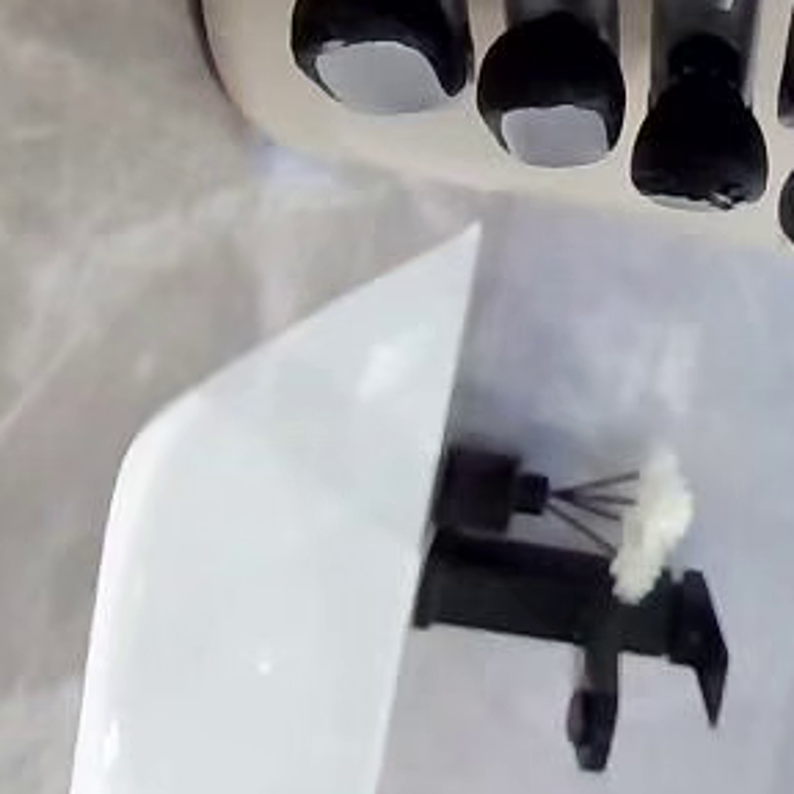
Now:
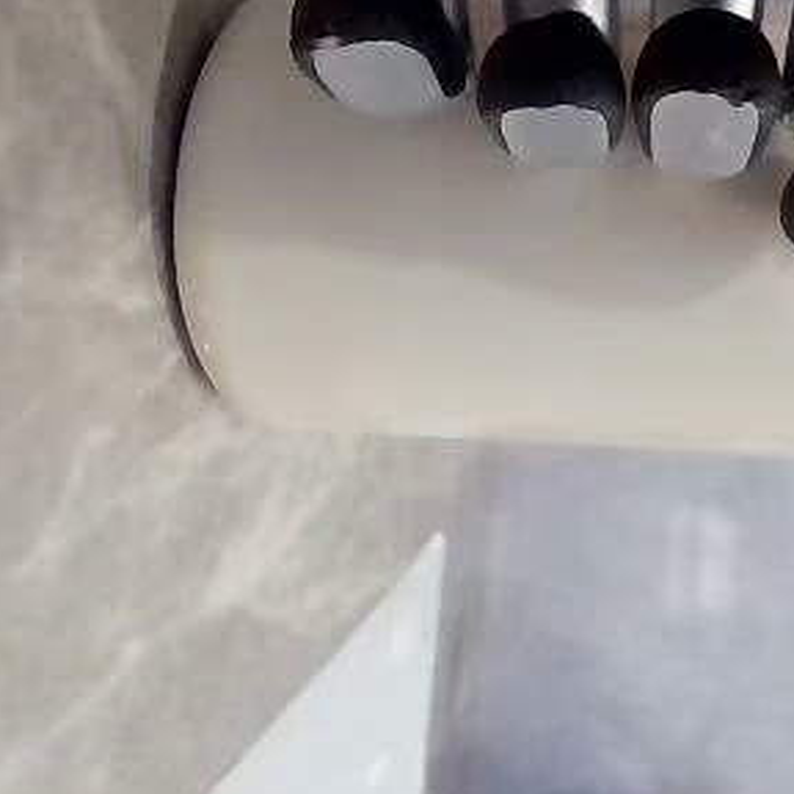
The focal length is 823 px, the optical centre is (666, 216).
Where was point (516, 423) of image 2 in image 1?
hidden
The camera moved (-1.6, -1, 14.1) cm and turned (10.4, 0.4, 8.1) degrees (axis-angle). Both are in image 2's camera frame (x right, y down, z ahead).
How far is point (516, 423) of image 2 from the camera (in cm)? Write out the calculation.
Match in image 1: hidden, so can't triangulate
Estimated depth ≈ 12.8 cm
